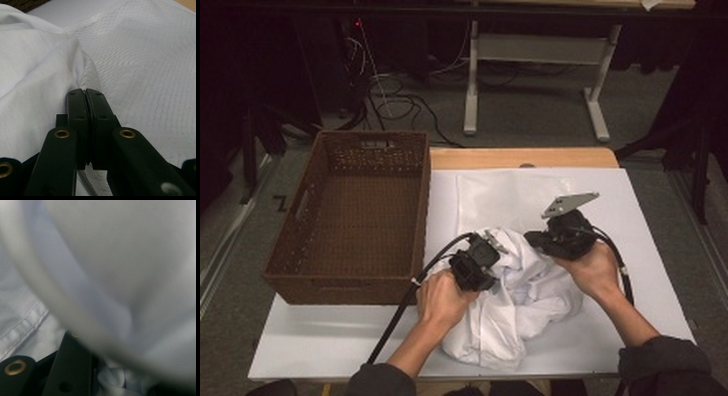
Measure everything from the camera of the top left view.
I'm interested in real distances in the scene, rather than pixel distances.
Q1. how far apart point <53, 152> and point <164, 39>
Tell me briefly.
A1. Straight line: 27.2 centimetres.

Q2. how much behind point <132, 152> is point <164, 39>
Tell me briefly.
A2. 22.2 centimetres farther.

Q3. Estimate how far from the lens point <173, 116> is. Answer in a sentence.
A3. The depth is 23.7 centimetres.

